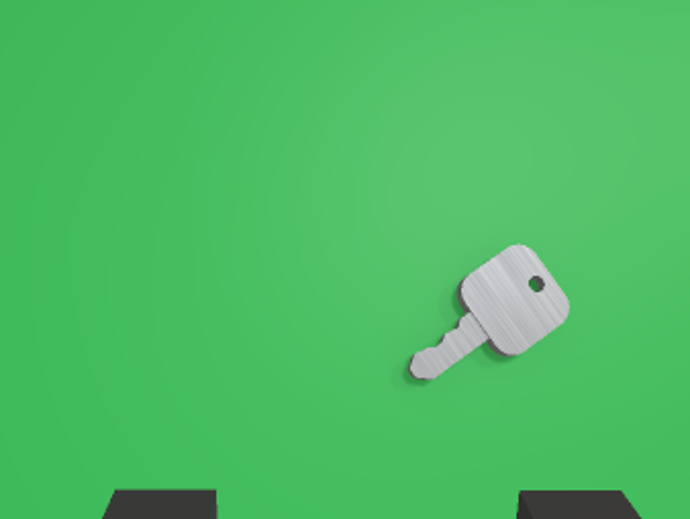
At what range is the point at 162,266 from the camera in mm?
164

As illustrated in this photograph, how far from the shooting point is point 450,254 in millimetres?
179

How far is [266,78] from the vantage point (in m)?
0.18

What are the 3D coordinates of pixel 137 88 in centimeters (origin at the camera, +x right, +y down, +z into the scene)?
(-4.8, -3.9, 17.4)

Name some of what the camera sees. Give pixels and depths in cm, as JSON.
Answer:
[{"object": "key", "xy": [499, 311], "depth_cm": 17.4}]

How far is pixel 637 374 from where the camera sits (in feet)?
0.59

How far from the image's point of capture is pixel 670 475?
0.18 meters

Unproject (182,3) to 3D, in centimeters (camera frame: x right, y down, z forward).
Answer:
(-3.9, -6.1, 18.2)

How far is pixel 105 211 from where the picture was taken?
0.17 m

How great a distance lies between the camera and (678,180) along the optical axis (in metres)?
0.20

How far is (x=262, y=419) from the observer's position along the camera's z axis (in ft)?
0.52
